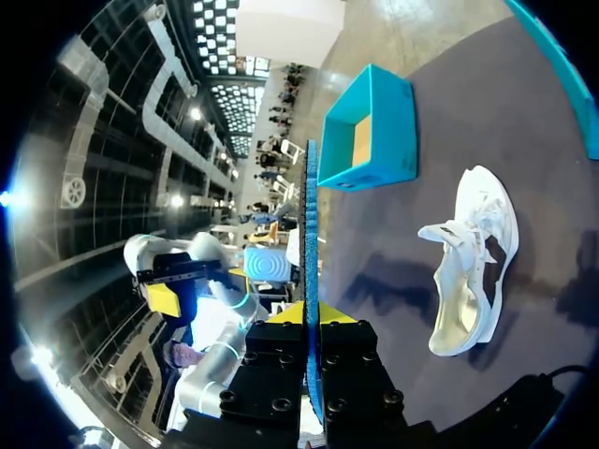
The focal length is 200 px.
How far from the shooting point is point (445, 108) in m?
0.299

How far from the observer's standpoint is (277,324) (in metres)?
0.073

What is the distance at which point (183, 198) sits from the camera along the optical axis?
5.675 m

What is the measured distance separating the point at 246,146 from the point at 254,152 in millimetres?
783

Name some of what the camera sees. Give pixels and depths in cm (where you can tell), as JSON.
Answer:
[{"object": "shoe", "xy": [472, 261], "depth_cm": 16.9}, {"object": "thin blue-edged strip", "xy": [311, 270]}]

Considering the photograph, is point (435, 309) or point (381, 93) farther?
point (381, 93)

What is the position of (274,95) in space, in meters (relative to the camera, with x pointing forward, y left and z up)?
(5.761, 1.354, 4.781)

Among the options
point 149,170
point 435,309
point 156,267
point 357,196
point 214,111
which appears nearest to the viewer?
point 156,267

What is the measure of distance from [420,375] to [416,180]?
457 mm

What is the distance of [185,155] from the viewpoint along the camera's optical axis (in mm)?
5304

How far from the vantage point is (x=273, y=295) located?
16.079 feet

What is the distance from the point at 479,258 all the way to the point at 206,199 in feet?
24.312

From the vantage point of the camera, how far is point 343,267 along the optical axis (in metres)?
0.764

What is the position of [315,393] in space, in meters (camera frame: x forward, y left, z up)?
(0.090, -0.002, -0.100)

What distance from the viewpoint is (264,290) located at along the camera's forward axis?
4.907m

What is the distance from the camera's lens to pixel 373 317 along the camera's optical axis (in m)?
0.519

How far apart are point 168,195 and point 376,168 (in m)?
6.562
